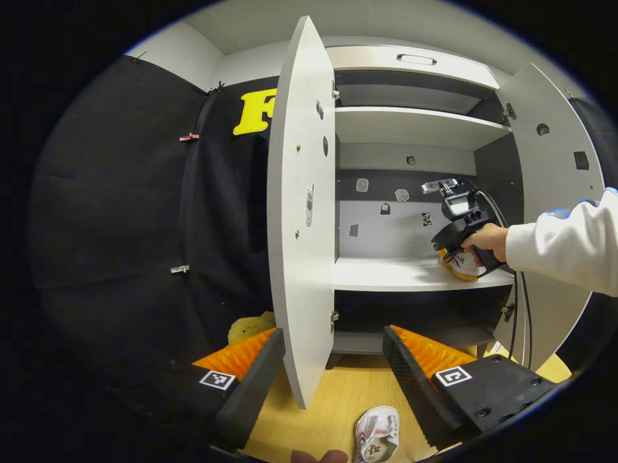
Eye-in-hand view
Q: how far away is the point at (167, 220) from the shoe cabinet located at (414, 125)
In centimeters, please.
A: roughly 100.6 centimetres
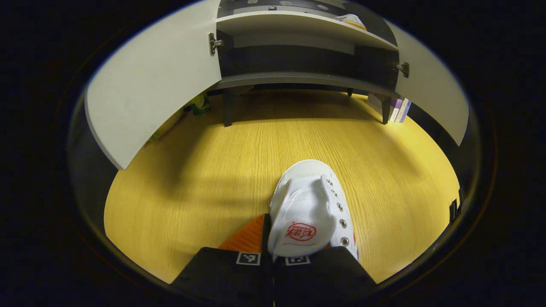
Q: how far away is the shoe cabinet located at (298, 79) from the point at (204, 236)
In centimeters, please.
A: roughly 33.3 centimetres
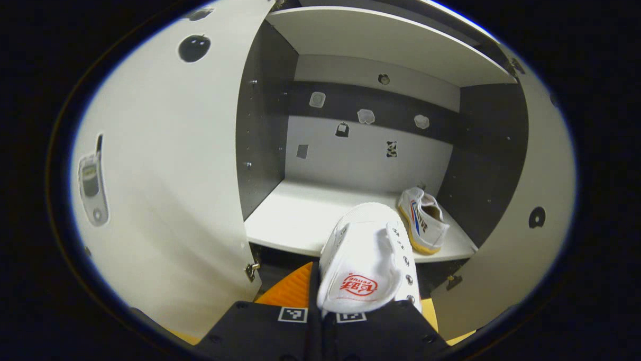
Q: how far away is the point at (189, 153) from the point at (282, 302)
In centimeters, please.
A: roughly 15.7 centimetres
